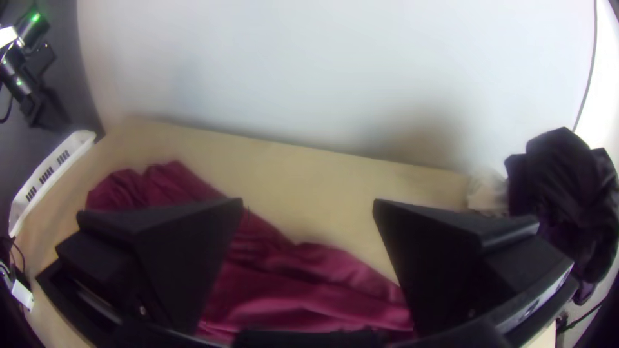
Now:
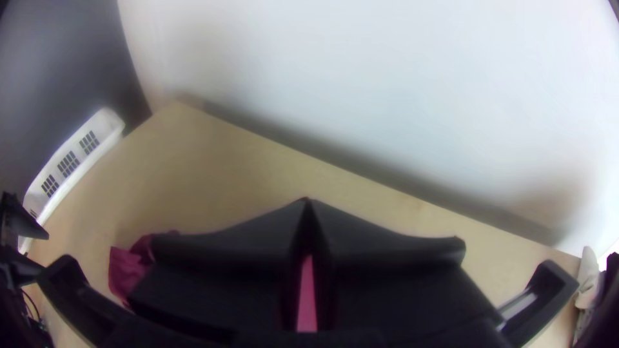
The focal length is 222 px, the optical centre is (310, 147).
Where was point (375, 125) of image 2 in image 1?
[252, 109]
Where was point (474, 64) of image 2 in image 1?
[297, 50]
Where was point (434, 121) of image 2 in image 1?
[285, 96]
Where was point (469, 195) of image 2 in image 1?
[337, 147]
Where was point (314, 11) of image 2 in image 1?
[207, 44]
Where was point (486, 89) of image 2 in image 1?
[310, 63]
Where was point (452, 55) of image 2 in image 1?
[282, 50]
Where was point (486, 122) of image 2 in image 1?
[320, 86]
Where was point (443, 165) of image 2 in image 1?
[305, 126]
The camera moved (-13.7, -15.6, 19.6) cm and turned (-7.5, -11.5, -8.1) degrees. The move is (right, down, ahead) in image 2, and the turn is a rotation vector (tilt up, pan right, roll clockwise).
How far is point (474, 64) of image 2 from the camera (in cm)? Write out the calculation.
In image 1: (297, 50)
Lens distortion: too large to triangulate
Depth by eye ≈ 23.5 cm
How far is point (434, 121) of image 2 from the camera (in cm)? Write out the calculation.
In image 1: (285, 96)
Lens distortion: too large to triangulate
Depth by eye ≈ 32.7 cm
